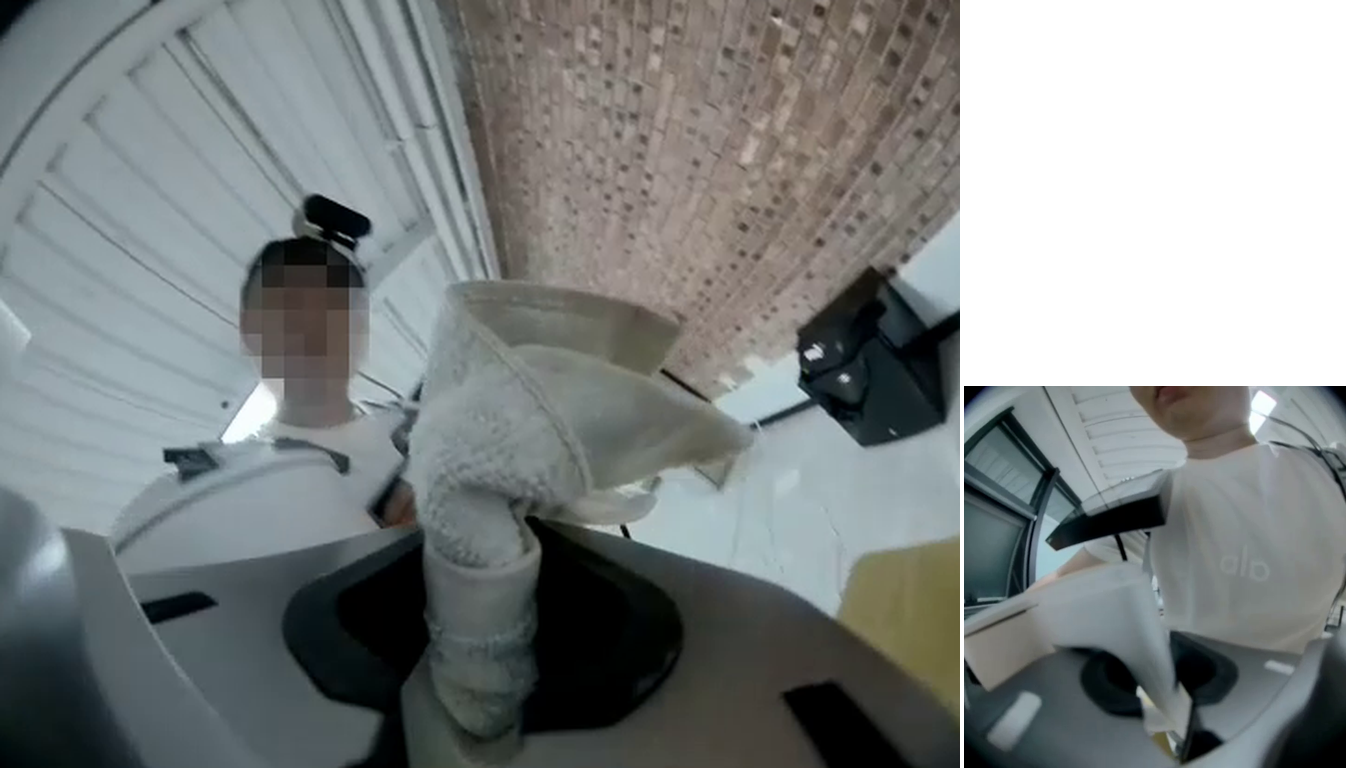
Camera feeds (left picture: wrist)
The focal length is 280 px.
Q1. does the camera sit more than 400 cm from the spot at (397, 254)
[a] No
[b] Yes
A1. a

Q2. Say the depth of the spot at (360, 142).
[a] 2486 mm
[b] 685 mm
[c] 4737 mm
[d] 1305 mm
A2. d

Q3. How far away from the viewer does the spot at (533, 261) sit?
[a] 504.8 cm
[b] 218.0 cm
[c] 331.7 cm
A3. b

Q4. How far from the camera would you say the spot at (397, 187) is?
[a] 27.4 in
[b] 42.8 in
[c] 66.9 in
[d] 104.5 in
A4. c

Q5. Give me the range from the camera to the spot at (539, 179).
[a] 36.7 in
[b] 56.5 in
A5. b

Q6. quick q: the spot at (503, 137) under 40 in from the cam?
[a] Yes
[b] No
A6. b

